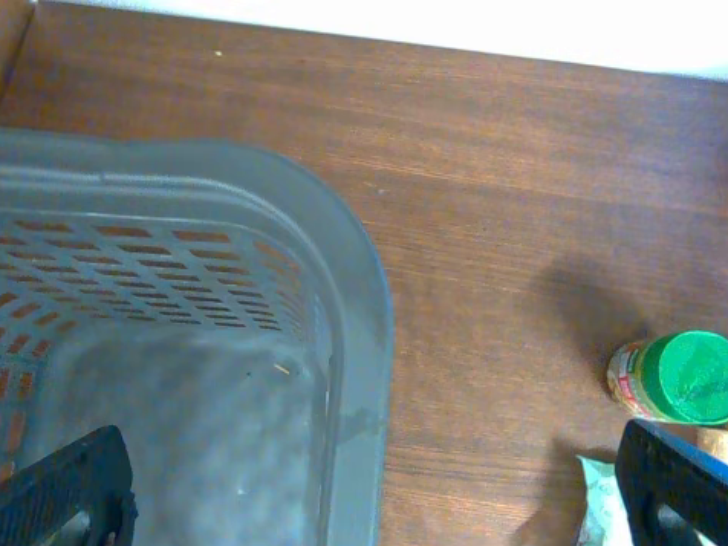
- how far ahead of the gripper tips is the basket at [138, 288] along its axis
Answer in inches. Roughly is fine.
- 8 inches
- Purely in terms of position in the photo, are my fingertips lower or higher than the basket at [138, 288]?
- lower
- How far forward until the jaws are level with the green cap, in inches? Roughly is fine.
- 9 inches
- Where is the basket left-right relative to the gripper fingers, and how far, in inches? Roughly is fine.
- 6 inches left
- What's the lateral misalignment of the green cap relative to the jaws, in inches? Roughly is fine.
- 9 inches right
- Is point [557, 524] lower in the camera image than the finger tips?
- yes
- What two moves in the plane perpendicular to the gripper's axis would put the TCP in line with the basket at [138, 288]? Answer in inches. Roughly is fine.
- 6 inches left, 3 inches down
